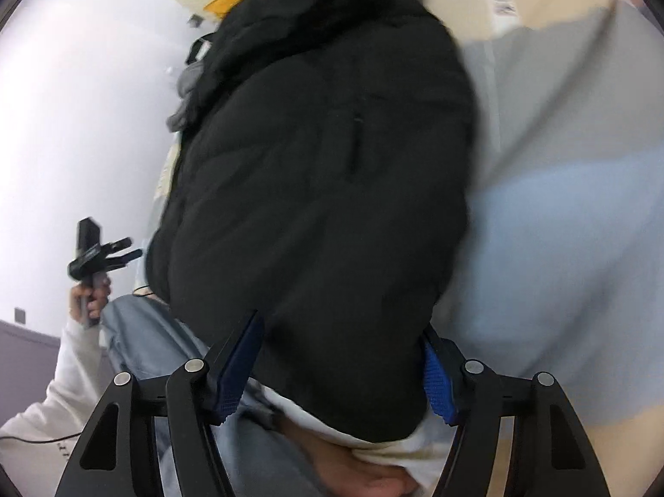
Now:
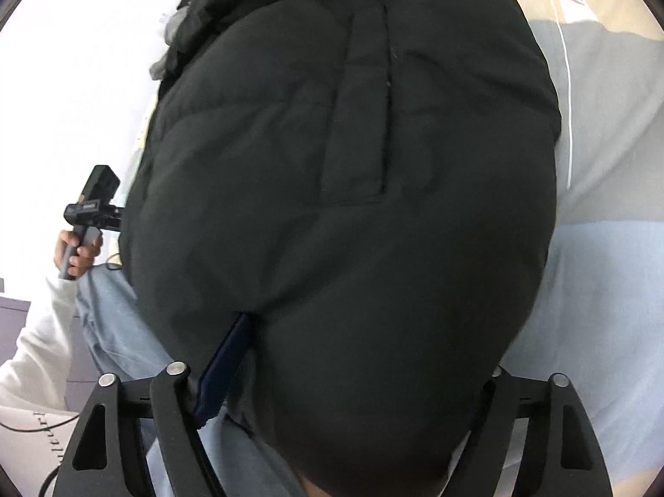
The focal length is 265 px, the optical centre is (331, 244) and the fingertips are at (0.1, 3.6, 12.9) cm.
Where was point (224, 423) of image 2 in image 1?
[240, 420]
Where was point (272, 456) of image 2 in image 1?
[287, 448]
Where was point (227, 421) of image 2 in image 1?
[245, 419]
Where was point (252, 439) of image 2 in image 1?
[270, 434]
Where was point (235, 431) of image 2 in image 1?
[253, 428]
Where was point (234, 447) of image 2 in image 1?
[250, 444]
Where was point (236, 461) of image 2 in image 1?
[251, 453]
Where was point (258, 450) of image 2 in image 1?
[274, 443]
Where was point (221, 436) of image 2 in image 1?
[237, 433]
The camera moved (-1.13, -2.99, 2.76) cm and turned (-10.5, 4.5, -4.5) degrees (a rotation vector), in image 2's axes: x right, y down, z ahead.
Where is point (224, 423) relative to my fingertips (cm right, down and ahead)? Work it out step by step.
Same point in image 1: (240, 420)
Lens distortion: too large to triangulate
Depth ≈ 15.1 cm
Right of the camera ≈ -8.0 cm
Down from the camera ≈ 13.3 cm
From the fingertips = (right, down, depth) - fingertips = (-8.0, 13.3, 15.1) - (0.1, 3.6, 12.9) = (-8.1, 9.7, 2.2) cm
Between the fingers? no
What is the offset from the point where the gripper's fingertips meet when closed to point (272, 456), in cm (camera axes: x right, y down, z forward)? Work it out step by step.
Same point in image 1: (287, 448)
Lens distortion: too large to triangulate
Depth ≈ 12.8 cm
Right of the camera ≈ -3.8 cm
Down from the camera ≈ 13.8 cm
From the fingertips = (right, down, depth) - fingertips = (-3.8, 13.8, 12.8) - (0.1, 3.6, 12.9) = (-3.9, 10.2, -0.1) cm
Between the fingers? no
